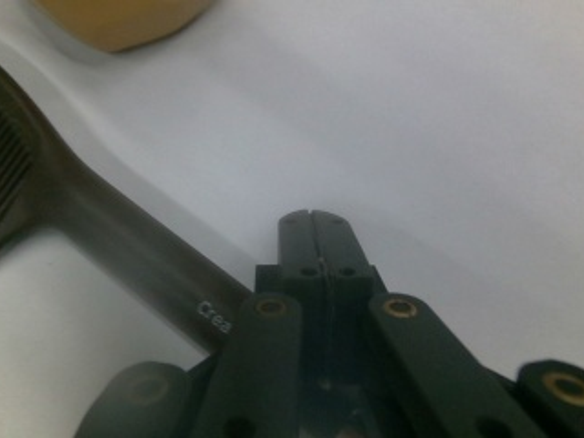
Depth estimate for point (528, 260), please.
Approximately 5 in
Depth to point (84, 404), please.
Approximately 4 in
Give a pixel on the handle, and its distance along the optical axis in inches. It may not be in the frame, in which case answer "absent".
(135, 256), 3 in
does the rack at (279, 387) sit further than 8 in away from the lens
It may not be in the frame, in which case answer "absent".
absent
